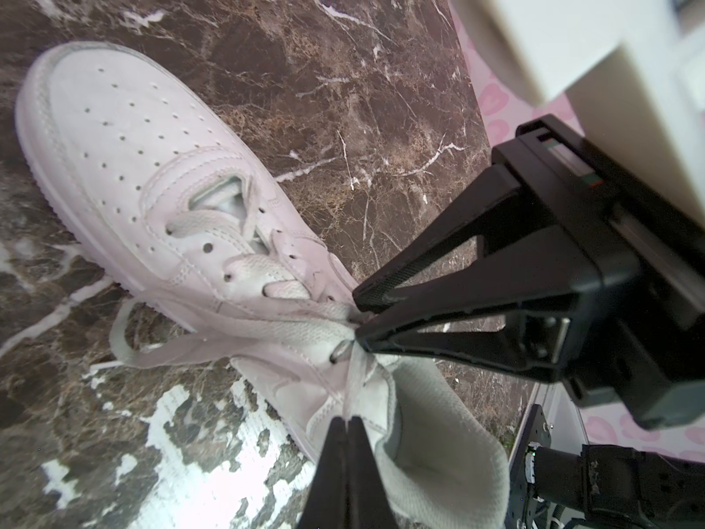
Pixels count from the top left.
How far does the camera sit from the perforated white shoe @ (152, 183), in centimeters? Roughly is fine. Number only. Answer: 12
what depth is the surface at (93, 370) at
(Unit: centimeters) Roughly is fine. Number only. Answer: 14
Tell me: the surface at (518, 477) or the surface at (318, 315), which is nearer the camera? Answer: surface at (318, 315)
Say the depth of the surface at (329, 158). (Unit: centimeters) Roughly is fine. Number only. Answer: 27
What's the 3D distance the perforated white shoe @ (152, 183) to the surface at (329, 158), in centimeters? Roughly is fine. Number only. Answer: 17
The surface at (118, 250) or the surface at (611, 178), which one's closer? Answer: surface at (611, 178)
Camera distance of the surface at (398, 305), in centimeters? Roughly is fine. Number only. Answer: 12
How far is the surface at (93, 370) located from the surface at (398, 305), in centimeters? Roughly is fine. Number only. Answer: 15
